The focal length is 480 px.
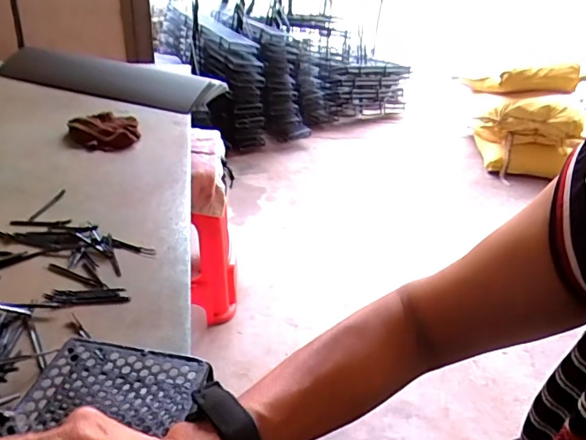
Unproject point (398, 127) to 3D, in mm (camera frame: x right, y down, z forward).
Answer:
(583, -510, 2633)

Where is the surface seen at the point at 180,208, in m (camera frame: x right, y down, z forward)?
(-0.194, -0.020, 0.825)

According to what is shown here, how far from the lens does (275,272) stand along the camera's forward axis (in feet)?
5.077

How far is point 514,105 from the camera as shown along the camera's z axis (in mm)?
2122

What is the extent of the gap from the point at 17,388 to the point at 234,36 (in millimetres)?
1506

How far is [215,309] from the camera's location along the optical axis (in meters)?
1.350

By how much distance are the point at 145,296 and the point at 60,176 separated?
381mm

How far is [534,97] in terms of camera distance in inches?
82.72

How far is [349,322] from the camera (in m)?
0.377

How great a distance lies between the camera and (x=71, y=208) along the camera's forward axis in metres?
0.809

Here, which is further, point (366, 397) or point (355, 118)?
point (355, 118)

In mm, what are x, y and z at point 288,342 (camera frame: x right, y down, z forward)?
(-14, 337, 1315)

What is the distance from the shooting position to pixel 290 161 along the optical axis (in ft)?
6.866

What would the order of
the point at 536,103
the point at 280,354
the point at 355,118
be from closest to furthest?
the point at 280,354 < the point at 536,103 < the point at 355,118

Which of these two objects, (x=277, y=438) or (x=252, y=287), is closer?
(x=277, y=438)

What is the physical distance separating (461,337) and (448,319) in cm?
1.9

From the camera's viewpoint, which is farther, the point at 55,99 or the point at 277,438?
the point at 55,99

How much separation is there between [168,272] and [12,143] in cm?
53.6

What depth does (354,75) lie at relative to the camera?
2431mm

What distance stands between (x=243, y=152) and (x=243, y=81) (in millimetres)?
320

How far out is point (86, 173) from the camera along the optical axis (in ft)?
2.923

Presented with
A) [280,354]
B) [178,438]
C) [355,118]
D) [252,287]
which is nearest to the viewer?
[178,438]

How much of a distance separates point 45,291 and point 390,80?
236.2cm
